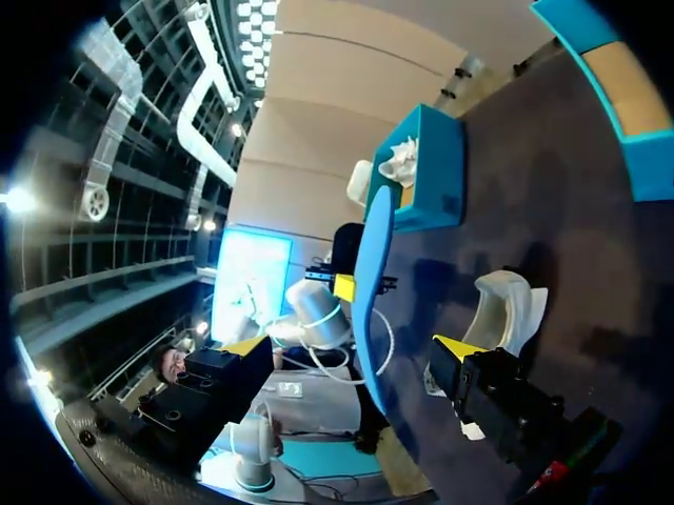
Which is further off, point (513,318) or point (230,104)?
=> point (230,104)
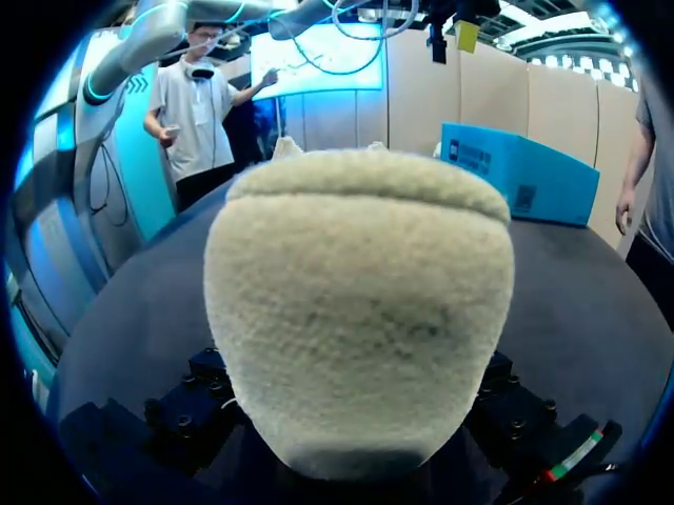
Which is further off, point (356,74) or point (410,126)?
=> point (410,126)
